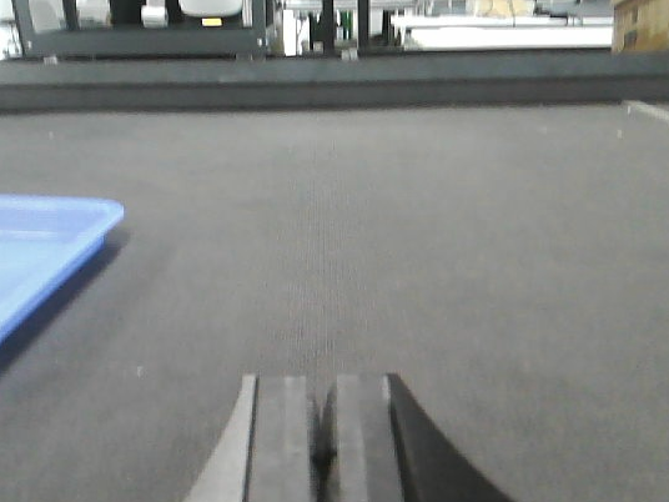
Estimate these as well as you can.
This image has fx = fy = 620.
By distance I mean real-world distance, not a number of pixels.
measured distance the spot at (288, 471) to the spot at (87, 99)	41.4 in
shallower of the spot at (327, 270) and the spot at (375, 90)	The spot at (327, 270)
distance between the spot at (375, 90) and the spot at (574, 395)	30.2 in
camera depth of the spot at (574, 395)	13.9 in
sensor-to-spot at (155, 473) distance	11.5 in
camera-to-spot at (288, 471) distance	3.5 in
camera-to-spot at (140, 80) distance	40.3 in
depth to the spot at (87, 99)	40.1 in
